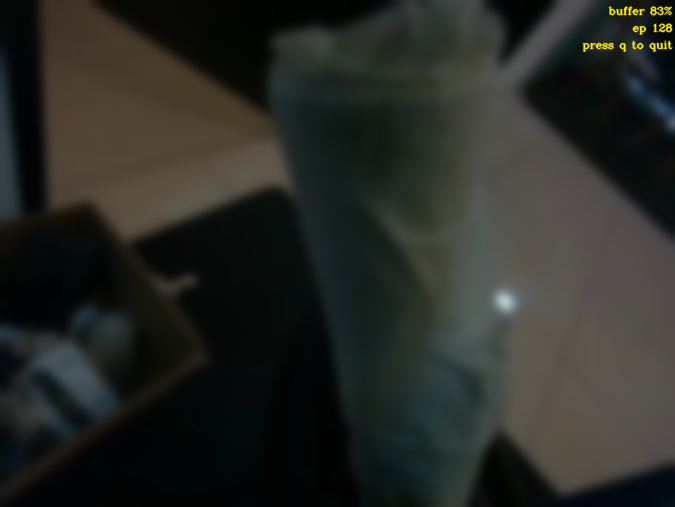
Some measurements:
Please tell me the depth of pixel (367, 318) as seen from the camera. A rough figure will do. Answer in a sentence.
Relative to the camera, pixel (367, 318) sits at a depth of 99 mm.

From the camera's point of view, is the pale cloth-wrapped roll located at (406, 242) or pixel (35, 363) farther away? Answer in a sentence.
Between pixel (35, 363) and the pale cloth-wrapped roll located at (406, 242), the greater distance from the camera belongs to pixel (35, 363).

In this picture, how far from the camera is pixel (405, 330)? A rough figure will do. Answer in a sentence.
From the viewpoint of this photo, pixel (405, 330) is 98 mm away.

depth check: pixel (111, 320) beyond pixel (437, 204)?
yes

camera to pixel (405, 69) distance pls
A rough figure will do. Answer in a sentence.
From where the picture was taken, pixel (405, 69) is about 107 mm away.

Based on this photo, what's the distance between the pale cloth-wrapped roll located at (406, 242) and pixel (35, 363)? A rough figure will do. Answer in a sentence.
In the real scene, the pale cloth-wrapped roll located at (406, 242) and pixel (35, 363) are separated by 585 mm, point to point.

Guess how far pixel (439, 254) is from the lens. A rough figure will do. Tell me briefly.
The distance between the lens and pixel (439, 254) is 95 mm.

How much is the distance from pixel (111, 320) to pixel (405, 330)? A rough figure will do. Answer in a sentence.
The vector from pixel (111, 320) to pixel (405, 330) has a length of 619 mm.

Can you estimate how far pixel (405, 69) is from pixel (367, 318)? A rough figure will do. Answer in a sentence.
The actual distance between pixel (367, 318) and pixel (405, 69) is close to 62 mm.

